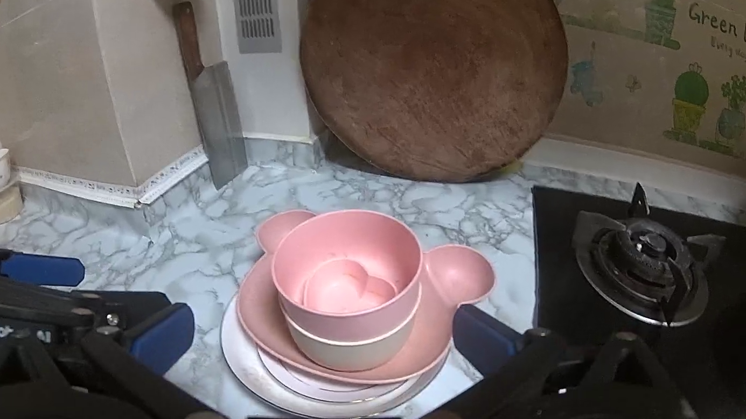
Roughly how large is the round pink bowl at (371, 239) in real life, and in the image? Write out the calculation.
Real size ≈ 10.8 cm
Edges: (272, 276), (419, 276)
Size in pixels = 419 − 272 = 147 px
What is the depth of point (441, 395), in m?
0.30
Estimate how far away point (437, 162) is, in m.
0.59
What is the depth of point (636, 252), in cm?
35.6
